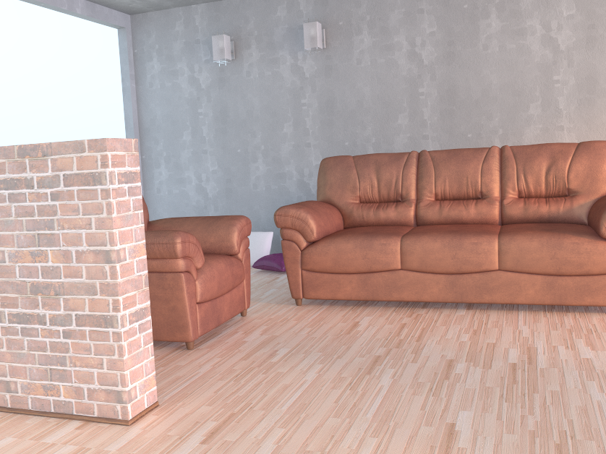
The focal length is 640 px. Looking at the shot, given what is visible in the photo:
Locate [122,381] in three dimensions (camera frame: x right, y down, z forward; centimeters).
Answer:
(-66, 57, 234)

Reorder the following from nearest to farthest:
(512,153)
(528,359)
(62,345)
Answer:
(62,345)
(528,359)
(512,153)

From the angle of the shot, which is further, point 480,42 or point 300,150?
point 300,150

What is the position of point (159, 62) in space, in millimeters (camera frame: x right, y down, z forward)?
(-1407, -1612, 6216)

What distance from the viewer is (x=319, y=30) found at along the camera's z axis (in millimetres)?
5568

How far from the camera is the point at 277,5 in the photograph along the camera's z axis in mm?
5770

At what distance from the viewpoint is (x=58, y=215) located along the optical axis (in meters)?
2.35

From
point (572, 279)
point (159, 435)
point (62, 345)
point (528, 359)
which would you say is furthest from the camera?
point (572, 279)

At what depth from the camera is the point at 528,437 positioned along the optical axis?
2126mm

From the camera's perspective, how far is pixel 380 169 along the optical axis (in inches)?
182

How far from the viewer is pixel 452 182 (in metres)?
4.44

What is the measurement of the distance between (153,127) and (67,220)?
414cm

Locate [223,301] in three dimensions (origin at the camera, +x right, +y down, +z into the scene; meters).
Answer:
(-0.45, 0.42, 3.61)

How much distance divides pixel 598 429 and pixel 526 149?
2.58 meters

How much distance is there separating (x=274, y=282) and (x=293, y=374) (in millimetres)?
2214

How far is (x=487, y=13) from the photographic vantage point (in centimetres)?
522

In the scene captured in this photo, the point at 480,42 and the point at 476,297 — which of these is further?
the point at 480,42

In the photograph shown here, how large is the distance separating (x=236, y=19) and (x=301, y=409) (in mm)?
4390

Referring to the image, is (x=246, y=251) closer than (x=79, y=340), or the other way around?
(x=79, y=340)

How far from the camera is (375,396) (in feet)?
8.33

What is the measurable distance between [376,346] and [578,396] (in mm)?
1005

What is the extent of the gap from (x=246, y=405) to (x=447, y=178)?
2.52 metres

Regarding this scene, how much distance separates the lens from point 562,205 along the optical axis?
4.15 meters
